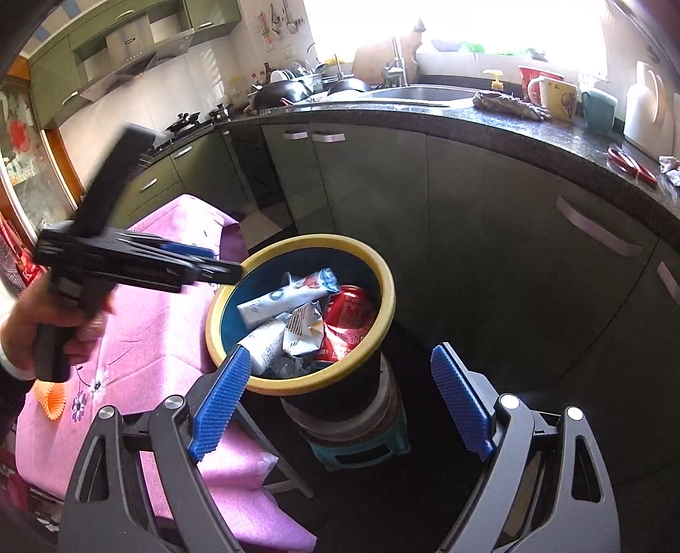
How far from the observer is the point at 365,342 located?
0.24m

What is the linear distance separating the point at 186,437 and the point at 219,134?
6.412 feet

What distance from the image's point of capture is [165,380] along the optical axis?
19.5 centimetres

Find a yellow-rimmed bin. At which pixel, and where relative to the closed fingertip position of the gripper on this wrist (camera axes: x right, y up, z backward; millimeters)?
(383, 272), offset (51, 45, -168)

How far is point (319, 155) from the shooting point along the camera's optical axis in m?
0.69

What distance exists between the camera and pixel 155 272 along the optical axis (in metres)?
0.14

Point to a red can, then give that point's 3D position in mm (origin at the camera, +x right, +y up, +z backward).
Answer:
(349, 315), at (14, -43, -322)

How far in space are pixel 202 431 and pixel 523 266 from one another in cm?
44.4

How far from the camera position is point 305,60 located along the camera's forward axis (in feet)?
3.73

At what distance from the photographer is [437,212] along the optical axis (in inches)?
17.99

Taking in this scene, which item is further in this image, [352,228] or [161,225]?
[352,228]

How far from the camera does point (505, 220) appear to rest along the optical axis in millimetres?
332

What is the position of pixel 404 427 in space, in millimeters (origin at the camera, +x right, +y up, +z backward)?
(174, -378, -585)

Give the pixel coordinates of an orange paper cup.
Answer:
[51, 400]

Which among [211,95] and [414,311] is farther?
[211,95]

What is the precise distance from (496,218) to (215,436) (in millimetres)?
426

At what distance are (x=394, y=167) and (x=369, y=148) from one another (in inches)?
2.94

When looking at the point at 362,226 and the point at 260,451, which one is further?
the point at 362,226

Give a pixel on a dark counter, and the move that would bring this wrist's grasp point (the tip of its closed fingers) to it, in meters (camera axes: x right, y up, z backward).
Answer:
(531, 136), offset (0.240, 0.215, -0.090)

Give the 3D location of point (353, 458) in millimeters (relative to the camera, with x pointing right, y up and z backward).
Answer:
(44, -497, -609)

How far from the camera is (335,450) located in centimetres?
48.3

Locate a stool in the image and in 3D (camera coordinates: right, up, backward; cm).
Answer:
[361,447], at (5.3, -36.3, -48.6)

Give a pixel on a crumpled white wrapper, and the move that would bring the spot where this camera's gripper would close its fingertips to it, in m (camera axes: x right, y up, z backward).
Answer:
(302, 328), offset (-0.042, -0.019, -0.170)
